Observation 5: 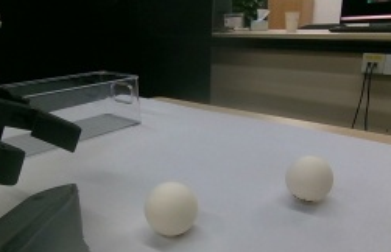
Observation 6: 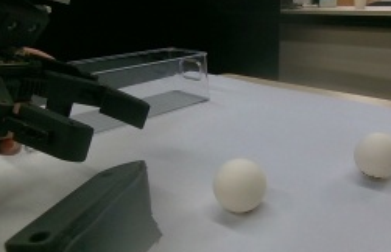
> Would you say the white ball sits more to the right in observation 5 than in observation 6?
No.
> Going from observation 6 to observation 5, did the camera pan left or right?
Right.
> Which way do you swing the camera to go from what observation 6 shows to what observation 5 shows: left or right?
Right.
